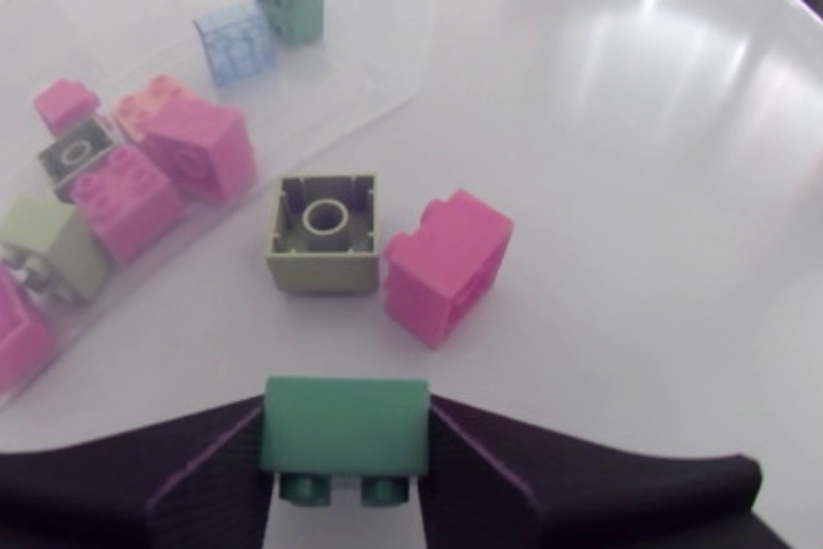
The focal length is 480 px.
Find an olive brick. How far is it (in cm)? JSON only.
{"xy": [323, 235], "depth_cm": 13.5}
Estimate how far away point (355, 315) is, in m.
0.145
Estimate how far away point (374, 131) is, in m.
0.189
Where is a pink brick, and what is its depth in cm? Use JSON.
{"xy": [446, 267], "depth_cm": 11.6}
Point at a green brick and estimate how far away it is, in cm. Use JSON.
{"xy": [347, 421], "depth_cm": 9.1}
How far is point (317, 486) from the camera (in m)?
0.088
